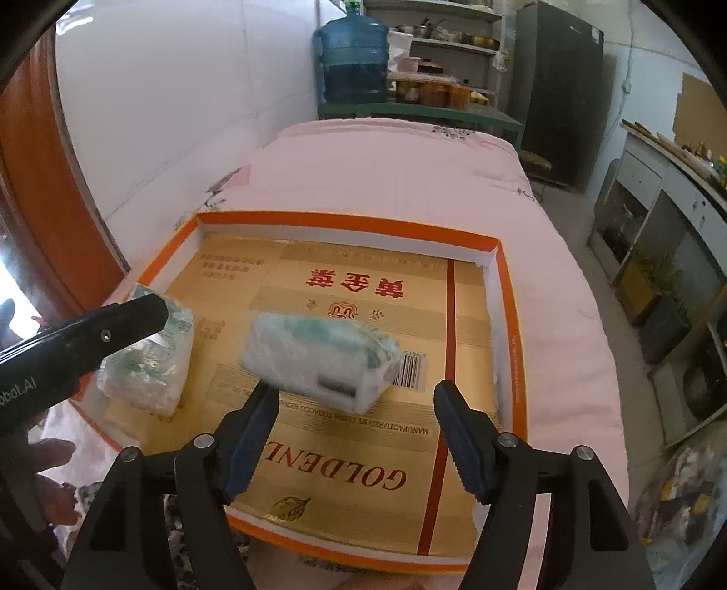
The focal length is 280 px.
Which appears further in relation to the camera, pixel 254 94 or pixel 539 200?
pixel 539 200

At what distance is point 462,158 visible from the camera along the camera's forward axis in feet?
1.348

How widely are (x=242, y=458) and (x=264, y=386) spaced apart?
0.037m

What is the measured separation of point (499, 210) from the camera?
0.305 meters

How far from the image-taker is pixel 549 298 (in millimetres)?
211

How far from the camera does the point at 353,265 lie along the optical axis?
23.1cm

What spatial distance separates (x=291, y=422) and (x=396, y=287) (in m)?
0.124

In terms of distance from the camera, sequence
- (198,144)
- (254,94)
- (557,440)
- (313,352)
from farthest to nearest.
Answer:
1. (254,94)
2. (198,144)
3. (557,440)
4. (313,352)

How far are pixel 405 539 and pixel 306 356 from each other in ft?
0.362

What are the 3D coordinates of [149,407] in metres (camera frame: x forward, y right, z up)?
(0.134, -0.134, -0.062)

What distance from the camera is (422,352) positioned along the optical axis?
174mm

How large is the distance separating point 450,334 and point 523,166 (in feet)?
5.894

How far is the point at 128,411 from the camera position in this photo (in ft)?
0.475

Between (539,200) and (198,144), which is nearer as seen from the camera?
(198,144)

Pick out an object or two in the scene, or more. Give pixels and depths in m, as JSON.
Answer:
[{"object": "shallow orange-rimmed box", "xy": [346, 225], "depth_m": 0.231}, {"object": "green-and-white plastic-wrapped tissue pack", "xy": [150, 363], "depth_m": 0.135}]

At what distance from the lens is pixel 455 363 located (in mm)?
169

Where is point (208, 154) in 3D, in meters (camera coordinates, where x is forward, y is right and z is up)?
(0.387, -0.265, 0.275)

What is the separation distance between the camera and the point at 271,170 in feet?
1.296
